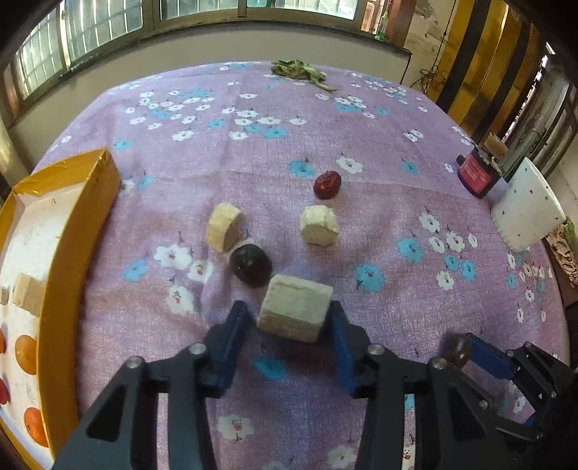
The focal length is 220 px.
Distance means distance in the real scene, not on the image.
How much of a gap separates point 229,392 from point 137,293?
82 mm

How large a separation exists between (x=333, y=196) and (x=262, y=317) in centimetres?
11.7

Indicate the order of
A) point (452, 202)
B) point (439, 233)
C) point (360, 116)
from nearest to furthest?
1. point (439, 233)
2. point (452, 202)
3. point (360, 116)

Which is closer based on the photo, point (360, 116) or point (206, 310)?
point (206, 310)

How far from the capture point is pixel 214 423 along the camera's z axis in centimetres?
9.1

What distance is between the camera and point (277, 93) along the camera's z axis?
278mm

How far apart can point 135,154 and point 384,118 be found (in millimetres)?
349

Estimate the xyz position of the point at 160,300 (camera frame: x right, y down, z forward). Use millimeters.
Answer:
(-74, 30, 114)

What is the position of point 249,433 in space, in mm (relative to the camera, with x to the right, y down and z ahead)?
(-20, 102, 90)

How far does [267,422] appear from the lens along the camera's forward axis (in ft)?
0.309

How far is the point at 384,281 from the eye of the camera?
14.2cm

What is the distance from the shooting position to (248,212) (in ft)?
0.520

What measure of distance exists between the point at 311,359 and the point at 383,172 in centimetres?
18.9

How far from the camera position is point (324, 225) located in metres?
0.134

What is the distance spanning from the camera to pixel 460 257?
0.161 m

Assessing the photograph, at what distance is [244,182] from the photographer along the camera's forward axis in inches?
6.82

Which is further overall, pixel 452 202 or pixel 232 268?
pixel 452 202

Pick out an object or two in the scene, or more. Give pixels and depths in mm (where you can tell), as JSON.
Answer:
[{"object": "pale block", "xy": [294, 312], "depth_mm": 99}, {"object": "floral cloth", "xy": [379, 224], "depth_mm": 167}, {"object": "yellow tray", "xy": [72, 231]}]
